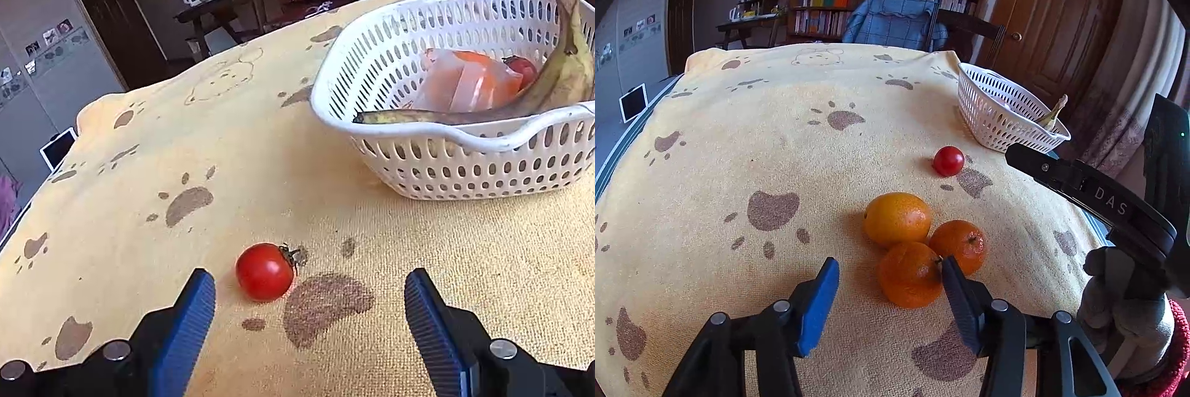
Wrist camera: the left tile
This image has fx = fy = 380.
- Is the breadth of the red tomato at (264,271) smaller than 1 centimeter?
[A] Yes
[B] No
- [B] No
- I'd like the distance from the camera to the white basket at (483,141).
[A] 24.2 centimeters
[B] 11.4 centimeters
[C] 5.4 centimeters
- [B] 11.4 centimeters
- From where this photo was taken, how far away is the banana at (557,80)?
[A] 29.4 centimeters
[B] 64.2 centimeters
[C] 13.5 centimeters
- [C] 13.5 centimeters
